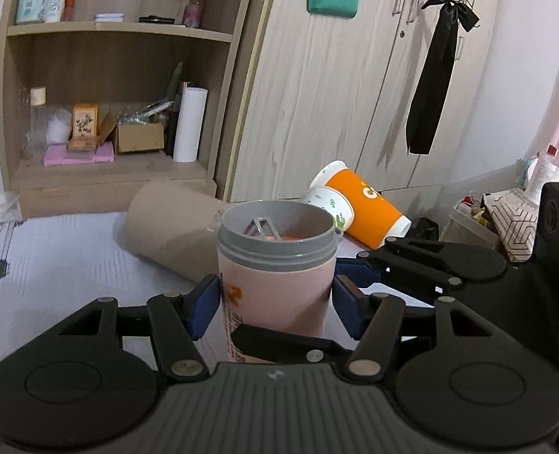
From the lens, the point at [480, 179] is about 45.6 inches away.
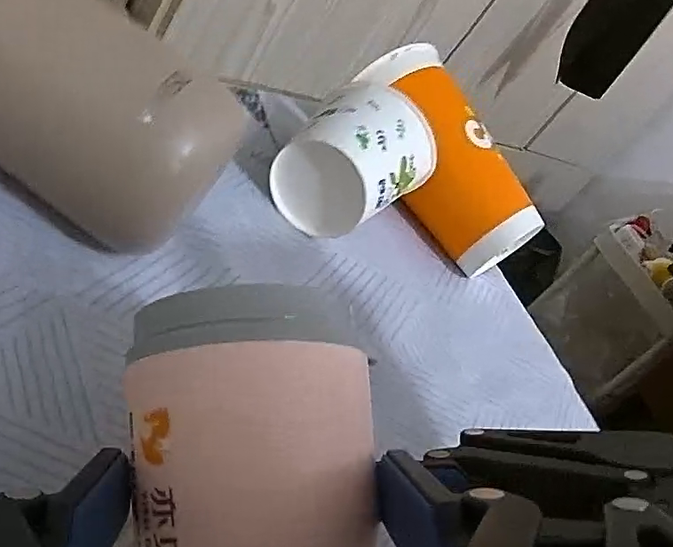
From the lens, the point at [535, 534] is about 3.5 inches away.
